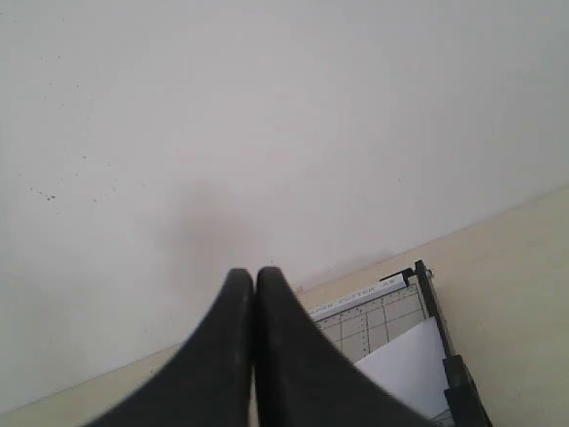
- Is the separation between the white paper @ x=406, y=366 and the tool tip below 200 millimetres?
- No
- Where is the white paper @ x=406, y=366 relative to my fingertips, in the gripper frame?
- Right: 135 millimetres; down: 234 millimetres; forward: 235 millimetres
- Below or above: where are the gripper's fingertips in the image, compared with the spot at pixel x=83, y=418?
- Above
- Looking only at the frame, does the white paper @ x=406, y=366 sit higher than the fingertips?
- No
